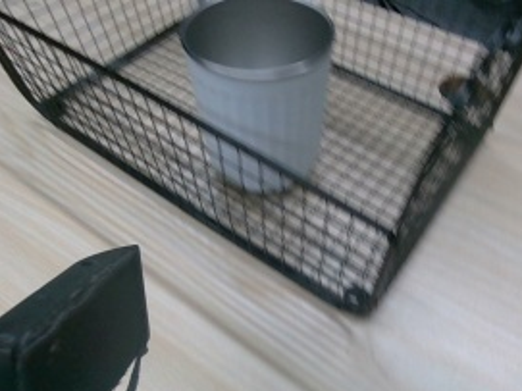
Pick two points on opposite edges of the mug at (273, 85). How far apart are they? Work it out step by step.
Physical span ≈ 8.1 cm
Endpoints: (190, 76), (326, 91)
Span in pixels = √((326 − 190)² + (91 − 76)²) = 137 px
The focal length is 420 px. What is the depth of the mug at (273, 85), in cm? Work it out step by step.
Distance = focal length × physical span / span in pixels = 420 × 8.1 / 137 = 24.8 cm
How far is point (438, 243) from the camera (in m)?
0.290
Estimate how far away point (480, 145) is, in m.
0.346
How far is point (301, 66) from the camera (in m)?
0.231
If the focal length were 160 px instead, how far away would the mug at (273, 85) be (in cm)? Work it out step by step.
Distance = focal length × physical span / span in pixels = 160 × 8.1 / 137 = 9.5 cm
